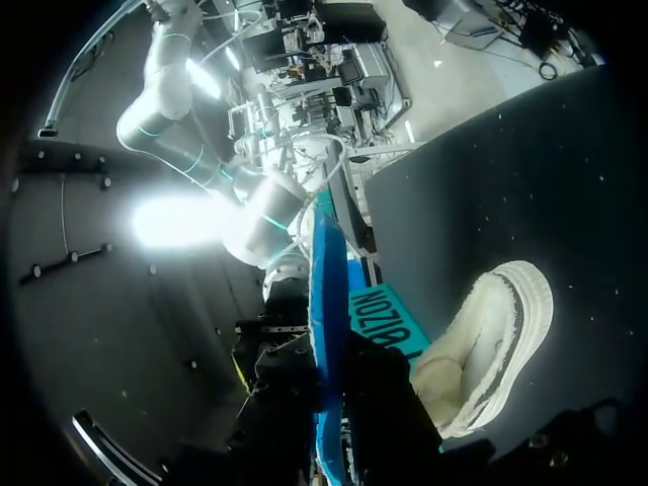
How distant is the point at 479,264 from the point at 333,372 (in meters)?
0.205

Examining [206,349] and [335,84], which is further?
[206,349]

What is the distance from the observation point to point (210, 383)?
82.65 inches

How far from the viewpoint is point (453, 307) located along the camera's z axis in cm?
28.1

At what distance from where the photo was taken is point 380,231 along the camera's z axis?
0.631m

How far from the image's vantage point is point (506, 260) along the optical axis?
15.4 centimetres

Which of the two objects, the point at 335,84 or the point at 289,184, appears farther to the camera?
the point at 335,84

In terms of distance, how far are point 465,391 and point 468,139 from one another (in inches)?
10.97

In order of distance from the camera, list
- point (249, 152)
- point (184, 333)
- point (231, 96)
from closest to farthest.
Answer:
point (249, 152) → point (184, 333) → point (231, 96)

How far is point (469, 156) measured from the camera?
170 millimetres

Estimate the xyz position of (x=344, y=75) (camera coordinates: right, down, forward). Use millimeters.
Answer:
(73, -1438, 1301)

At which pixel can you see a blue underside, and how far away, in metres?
(326, 294), 0.083 metres

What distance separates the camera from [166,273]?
6.340 ft

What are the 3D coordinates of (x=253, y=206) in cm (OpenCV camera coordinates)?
(-14.2, -8.0, 34.6)

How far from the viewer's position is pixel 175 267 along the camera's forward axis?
2111 mm

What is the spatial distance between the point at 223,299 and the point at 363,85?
3476mm

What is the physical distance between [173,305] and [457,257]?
275.4cm

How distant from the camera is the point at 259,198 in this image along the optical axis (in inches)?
13.55
